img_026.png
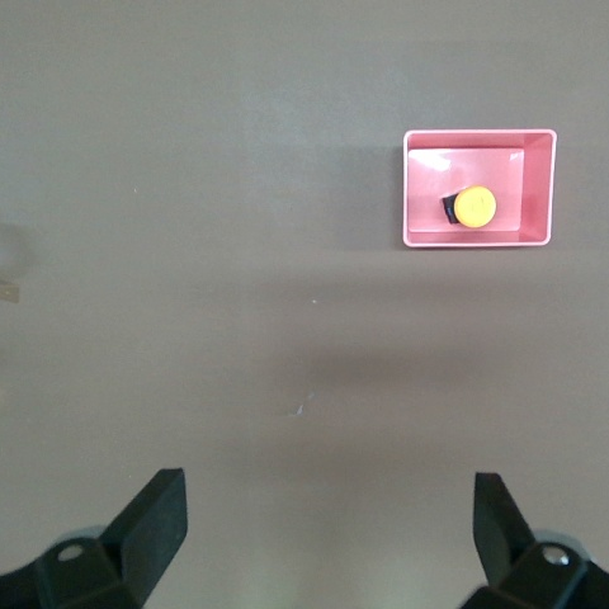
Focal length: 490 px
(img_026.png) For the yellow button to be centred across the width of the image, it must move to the left.
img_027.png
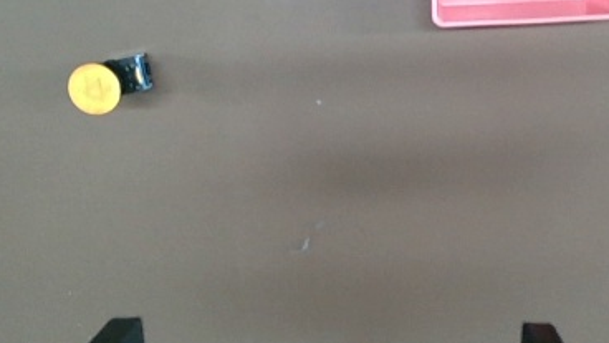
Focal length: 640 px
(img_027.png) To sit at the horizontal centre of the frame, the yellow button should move right.
